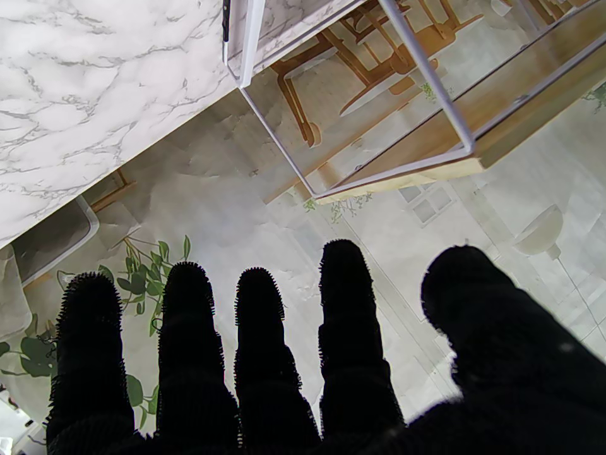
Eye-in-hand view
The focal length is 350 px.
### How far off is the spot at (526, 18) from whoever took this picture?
~32.6 inches

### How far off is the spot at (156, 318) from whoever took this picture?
~24.0 inches

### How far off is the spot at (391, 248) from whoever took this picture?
~27.3 inches

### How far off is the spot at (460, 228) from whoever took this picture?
~28.6 inches

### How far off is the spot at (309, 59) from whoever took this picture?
~27.4 inches

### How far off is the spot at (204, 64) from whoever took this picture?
~13.4 inches

